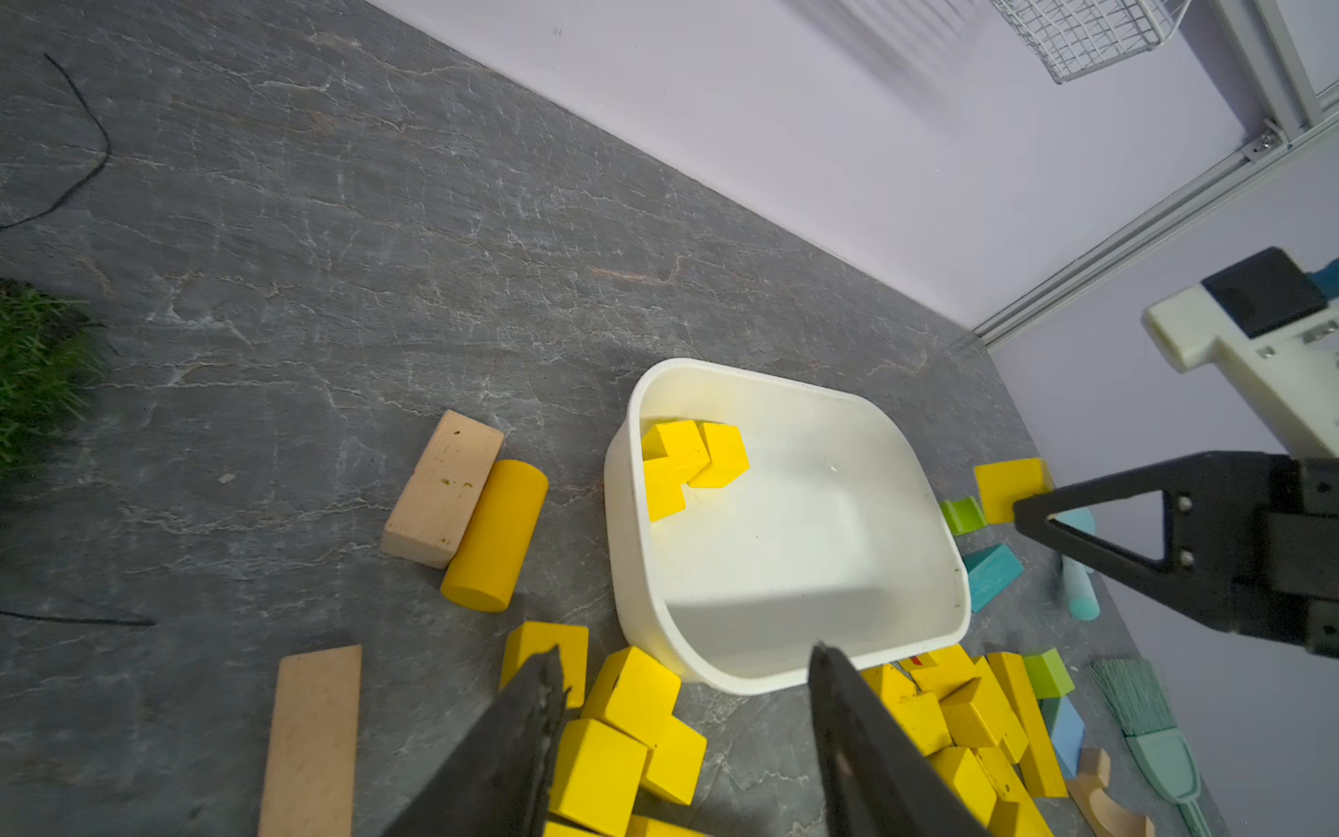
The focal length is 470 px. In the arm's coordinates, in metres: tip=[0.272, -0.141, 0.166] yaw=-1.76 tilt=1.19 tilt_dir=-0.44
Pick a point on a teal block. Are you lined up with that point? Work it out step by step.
Teal block: at (992, 565)
Where the gripper would land if lowered vertically: (484, 737)
Gap right in the image ≈ 0.394 m
Gap up in the image ≈ 0.129 m
Image right, in the arm's axes = (cos(yaw), sin(yaw)) = (cos(-1.76), sin(-1.76)) = (-0.188, -0.982)
Image up, in the arm's axes = (-sin(yaw), cos(yaw)) = (0.982, -0.188)
Move = gap right · image right + gap up · image up = 0.394 · (-0.188, -0.982) + 0.129 · (0.982, -0.188) = (0.053, -0.411) m
Target = tip + move = (0.272, -0.141) + (0.053, -0.411) = (0.325, -0.552) m
Length of the move = √(0.053² + (-0.411)²) = 0.414 m
Lined up (within 0.02 m)? 0.414 ≥ 0.02, so no
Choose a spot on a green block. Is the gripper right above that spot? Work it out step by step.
Green block: at (964, 515)
Where the gripper would land if lowered vertically: (484, 737)
Gap right in the image ≈ 0.389 m
Gap up in the image ≈ 0.174 m
Image right, in the arm's axes = (cos(yaw), sin(yaw)) = (cos(-1.76), sin(-1.76)) = (-0.188, -0.982)
Image up, in the arm's axes = (-sin(yaw), cos(yaw)) = (0.982, -0.188)
Move = gap right · image right + gap up · image up = 0.389 · (-0.188, -0.982) + 0.174 · (0.982, -0.188) = (0.098, -0.415) m
Target = tip + move = (0.272, -0.141) + (0.098, -0.415) = (0.370, -0.556) m
Length of the move = √(0.098² + (-0.415)²) = 0.426 m
Lined up (within 0.02 m)? 0.426 ≥ 0.02, so no
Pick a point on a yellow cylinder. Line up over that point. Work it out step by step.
Yellow cylinder: at (485, 565)
Where the gripper would land if lowered vertically: (484, 737)
Gap right in the image ≈ -0.020 m
Gap up in the image ≈ 0.056 m
Image right, in the arm's axes = (cos(yaw), sin(yaw)) = (cos(-1.76), sin(-1.76)) = (-0.188, -0.982)
Image up, in the arm's axes = (-sin(yaw), cos(yaw)) = (0.982, -0.188)
Move = gap right · image right + gap up · image up = -0.020 · (-0.188, -0.982) + 0.056 · (0.982, -0.188) = (0.059, 0.009) m
Target = tip + move = (0.272, -0.141) + (0.059, 0.009) = (0.331, -0.132) m
Length of the move = √(0.059² + 0.009²) = 0.060 m
Already lined up (within 0.02 m)? 0.060 ≥ 0.02, so no
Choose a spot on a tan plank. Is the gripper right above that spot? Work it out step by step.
Tan plank: at (429, 518)
Where the gripper would land if lowered vertically: (484, 737)
Gap right in the image ≈ -0.047 m
Gap up in the image ≈ 0.069 m
Image right, in the arm's axes = (cos(yaw), sin(yaw)) = (cos(-1.76), sin(-1.76)) = (-0.188, -0.982)
Image up, in the arm's axes = (-sin(yaw), cos(yaw)) = (0.982, -0.188)
Move = gap right · image right + gap up · image up = -0.047 · (-0.188, -0.982) + 0.069 · (0.982, -0.188) = (0.077, 0.033) m
Target = tip + move = (0.272, -0.141) + (0.077, 0.033) = (0.349, -0.108) m
Length of the move = √(0.077² + 0.033²) = 0.084 m
Lined up (within 0.02 m)? 0.084 ≥ 0.02, so no
